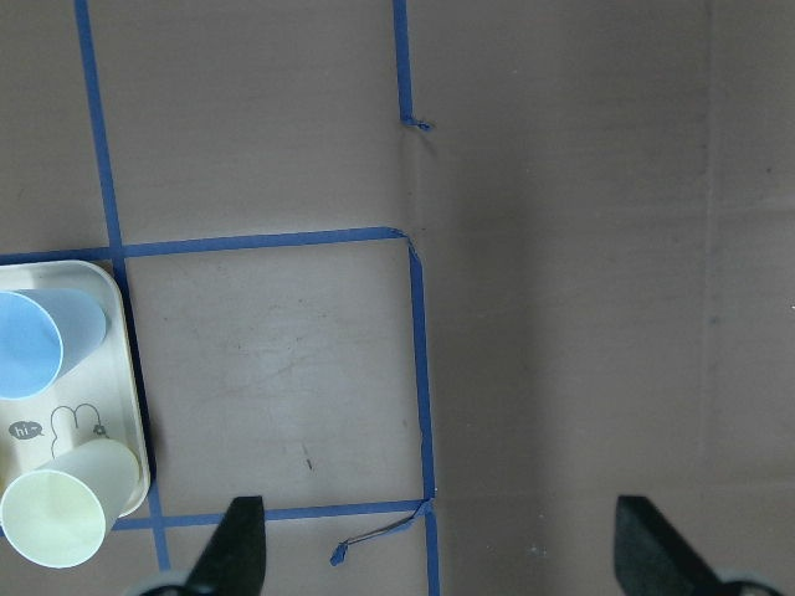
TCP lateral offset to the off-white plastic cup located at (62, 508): Left by 29 centimeters
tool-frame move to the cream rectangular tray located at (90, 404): Left by 28 centimeters, down by 7 centimeters, forward by 32 centimeters
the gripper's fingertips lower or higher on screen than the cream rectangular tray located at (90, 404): Lower
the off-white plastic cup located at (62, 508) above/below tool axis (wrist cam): Down by 15 centimeters
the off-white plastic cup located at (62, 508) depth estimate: 47 centimeters
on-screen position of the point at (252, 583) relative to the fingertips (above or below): Below
